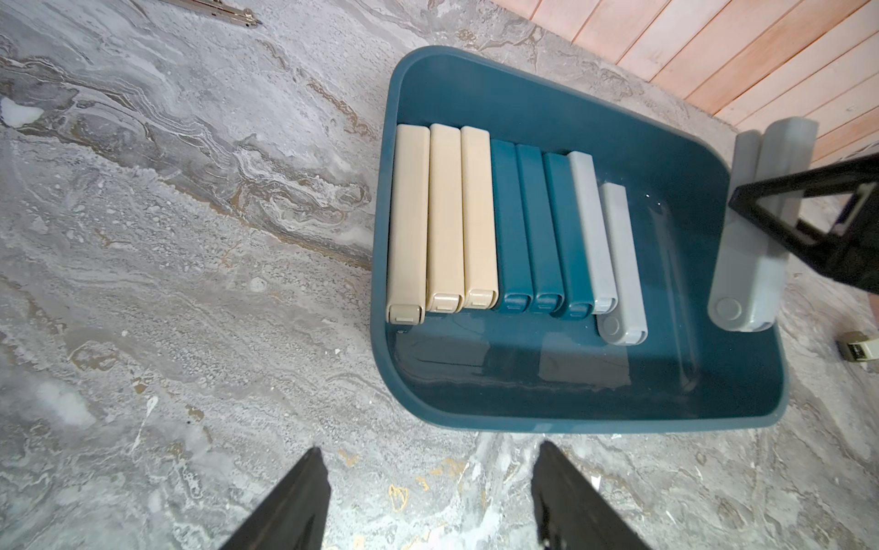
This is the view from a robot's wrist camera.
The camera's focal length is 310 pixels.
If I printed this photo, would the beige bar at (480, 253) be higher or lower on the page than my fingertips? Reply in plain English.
In the photo, the beige bar at (480, 253) appears higher than the fingertips.
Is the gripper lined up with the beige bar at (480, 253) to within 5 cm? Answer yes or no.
yes
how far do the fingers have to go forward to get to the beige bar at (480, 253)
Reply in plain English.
Estimated 15.4 cm.
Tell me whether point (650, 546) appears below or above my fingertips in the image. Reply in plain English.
Point (650, 546) appears below the fingertips in the image.
